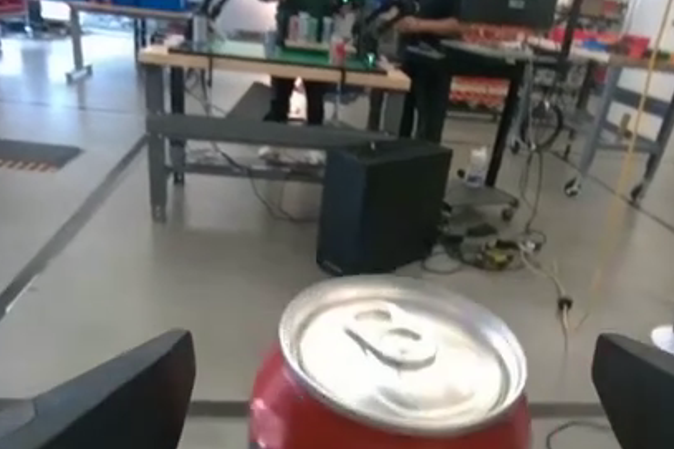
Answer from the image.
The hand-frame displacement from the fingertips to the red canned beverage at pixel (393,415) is 0.00 meters to the left, 0.01 meters down and 0.01 meters back.
